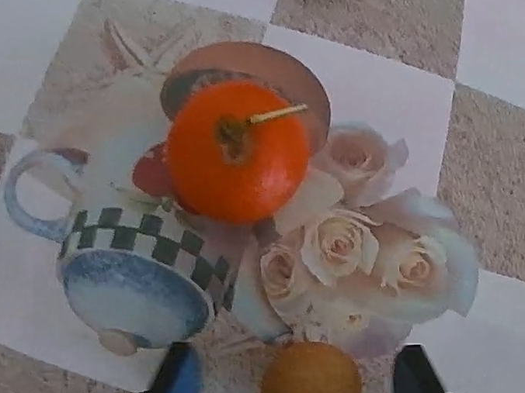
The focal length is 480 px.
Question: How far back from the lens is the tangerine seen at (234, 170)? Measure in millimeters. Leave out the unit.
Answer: 110

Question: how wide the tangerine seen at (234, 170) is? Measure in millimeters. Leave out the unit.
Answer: 35

